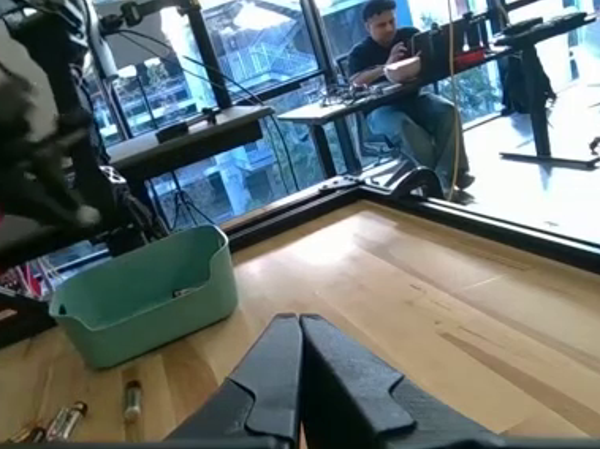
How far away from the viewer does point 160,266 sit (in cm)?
63.9

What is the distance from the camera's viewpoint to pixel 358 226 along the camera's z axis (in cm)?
70.6

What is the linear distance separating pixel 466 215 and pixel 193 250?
12.90 inches

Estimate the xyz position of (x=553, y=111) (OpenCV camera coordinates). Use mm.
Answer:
(1776, -793, 3823)

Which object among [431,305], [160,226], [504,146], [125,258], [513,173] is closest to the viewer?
[431,305]

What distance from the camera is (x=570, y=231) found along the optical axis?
0.495m

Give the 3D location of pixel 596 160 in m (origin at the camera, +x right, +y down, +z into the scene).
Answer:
(1.655, -0.355, 3.050)

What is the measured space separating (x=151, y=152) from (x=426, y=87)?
77.55 inches

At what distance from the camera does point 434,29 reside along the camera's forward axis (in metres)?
2.621

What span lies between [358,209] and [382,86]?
6.819 ft

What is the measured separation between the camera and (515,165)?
3422 millimetres

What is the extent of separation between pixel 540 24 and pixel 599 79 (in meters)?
1.487

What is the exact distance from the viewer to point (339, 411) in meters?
0.072

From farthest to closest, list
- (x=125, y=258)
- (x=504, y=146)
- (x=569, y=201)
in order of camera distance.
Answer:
(x=504, y=146) > (x=569, y=201) > (x=125, y=258)

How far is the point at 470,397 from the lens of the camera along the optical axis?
0.347 metres

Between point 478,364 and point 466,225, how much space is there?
248 mm

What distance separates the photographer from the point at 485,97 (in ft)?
12.096

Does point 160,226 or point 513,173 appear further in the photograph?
point 513,173

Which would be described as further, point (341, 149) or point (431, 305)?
point (341, 149)

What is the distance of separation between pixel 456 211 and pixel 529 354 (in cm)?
27.7

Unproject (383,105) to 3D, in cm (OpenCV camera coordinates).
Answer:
(39.7, -57.4, 255.8)

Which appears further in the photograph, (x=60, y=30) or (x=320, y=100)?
(x=320, y=100)

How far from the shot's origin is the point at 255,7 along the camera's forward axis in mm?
3490
